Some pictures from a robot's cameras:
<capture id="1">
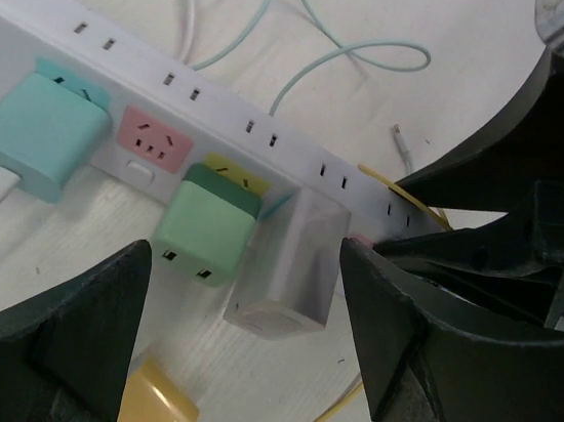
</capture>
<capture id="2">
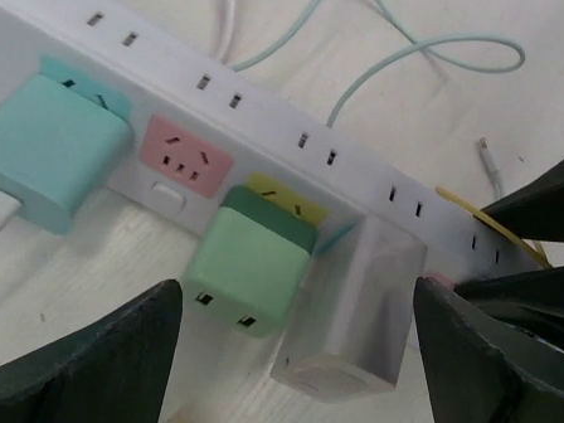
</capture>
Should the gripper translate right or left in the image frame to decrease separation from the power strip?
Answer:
left
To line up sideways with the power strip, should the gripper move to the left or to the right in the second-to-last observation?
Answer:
left
